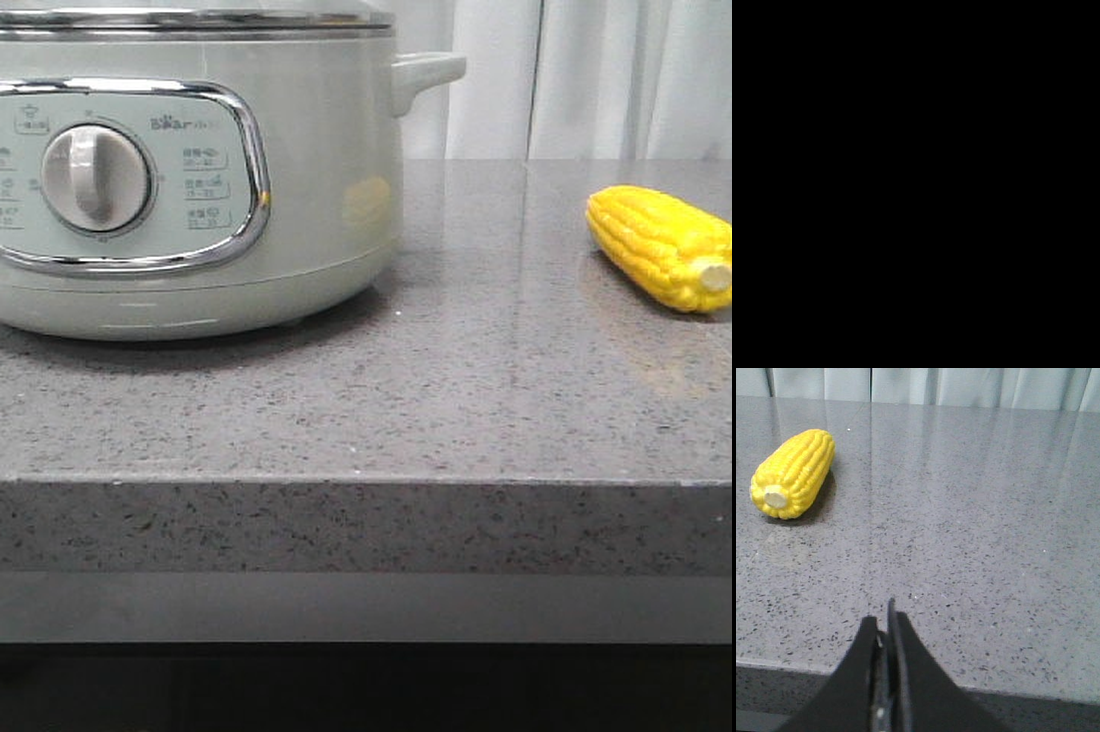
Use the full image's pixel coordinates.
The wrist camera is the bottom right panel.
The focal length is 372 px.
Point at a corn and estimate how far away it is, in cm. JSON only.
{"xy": [793, 473], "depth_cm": 28.9}
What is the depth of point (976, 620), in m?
0.22
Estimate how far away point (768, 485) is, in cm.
28.8
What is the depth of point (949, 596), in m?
0.23
